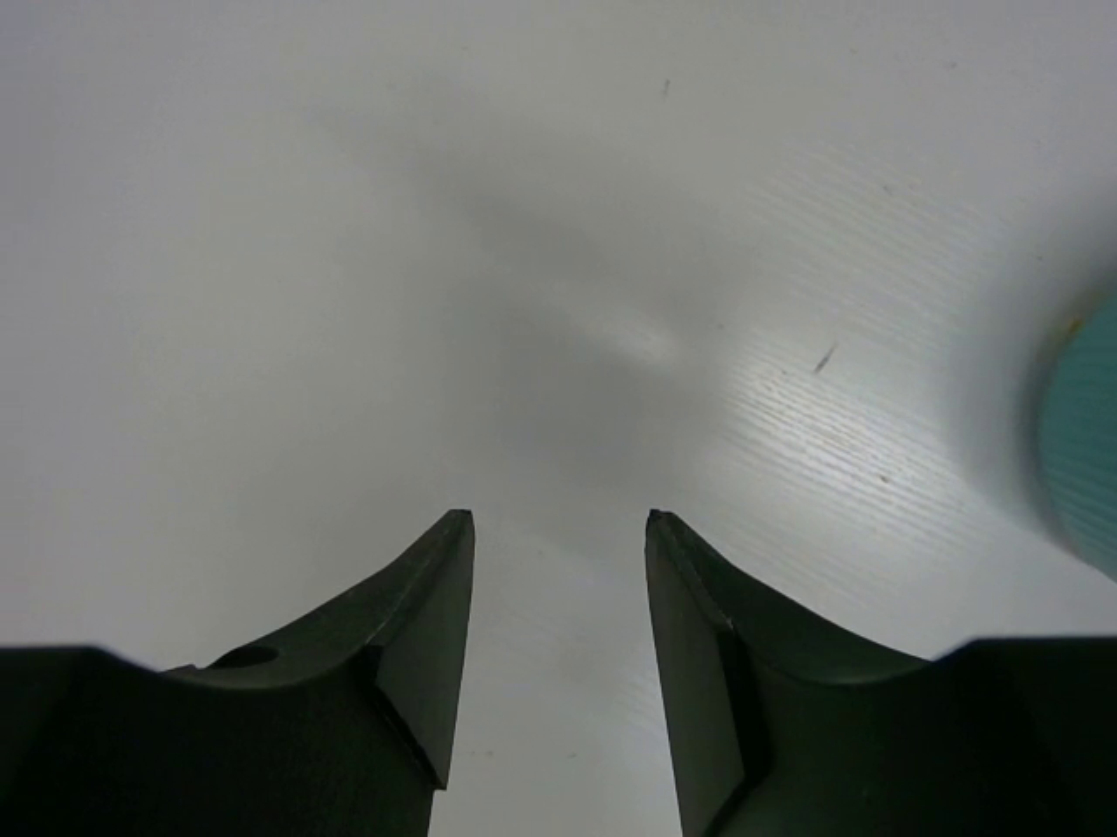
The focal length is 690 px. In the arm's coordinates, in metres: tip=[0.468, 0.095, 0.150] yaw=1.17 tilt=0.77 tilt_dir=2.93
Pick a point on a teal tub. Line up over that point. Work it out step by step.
Teal tub: pixel (1091, 436)
Going straight down, the gripper lands at: (627, 439)
Offset right in the image ≈ 0.164 m
Offset up in the image ≈ 0.009 m
Image right, in the arm's axes = (cos(yaw), sin(yaw)) = (cos(1.17), sin(1.17)) = (0.390, 0.921)
Image up, in the arm's axes = (-sin(yaw), cos(yaw)) = (-0.921, 0.390)
Move = offset right × image right + offset up × image up = 0.164 × (0.390, 0.921) + 0.009 × (-0.921, 0.390) = (0.056, 0.155) m
Target = tip + move = (0.468, 0.095) + (0.056, 0.155) = (0.524, 0.250) m
Length of the move = √(0.056² + 0.155²) = 0.165 m
Lined up before moving (within 0.02 m)? 0.165 ≥ 0.02, so no
